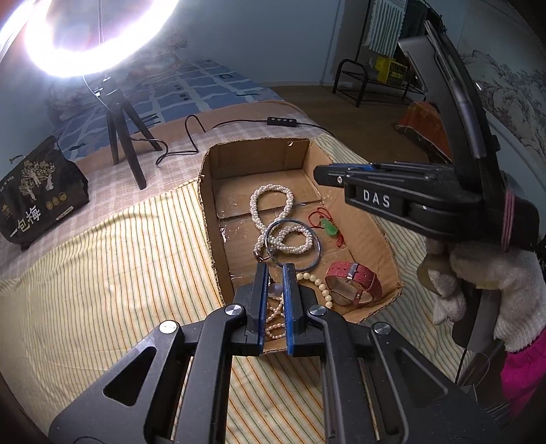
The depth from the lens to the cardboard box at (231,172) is 319 mm.
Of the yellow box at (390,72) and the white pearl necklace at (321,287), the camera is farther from the yellow box.
